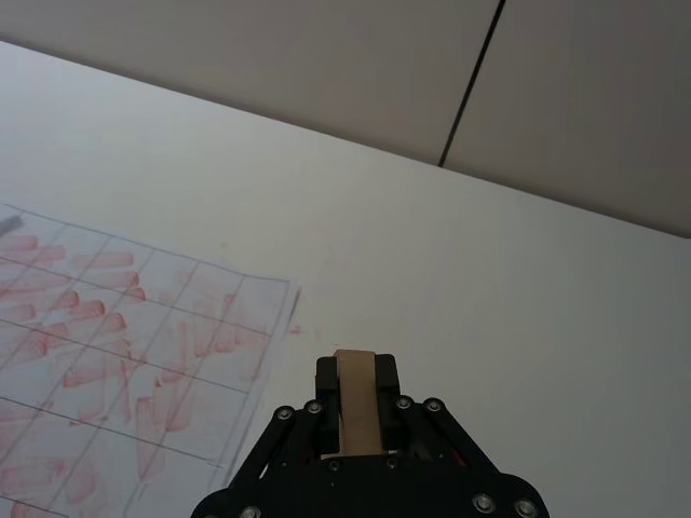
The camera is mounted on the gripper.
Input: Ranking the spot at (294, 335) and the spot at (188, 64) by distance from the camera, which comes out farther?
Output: spot at (188, 64)
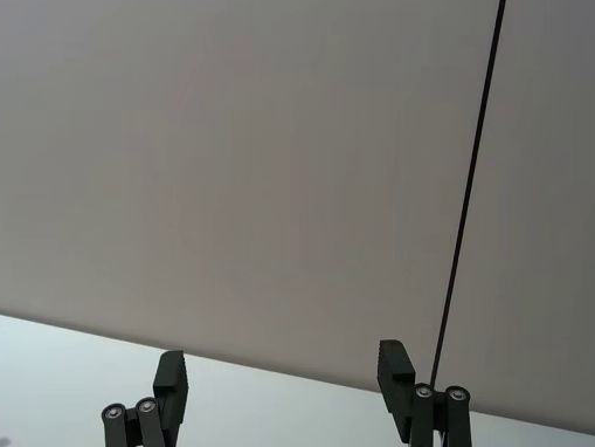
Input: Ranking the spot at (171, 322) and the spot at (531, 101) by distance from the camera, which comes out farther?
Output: spot at (171, 322)
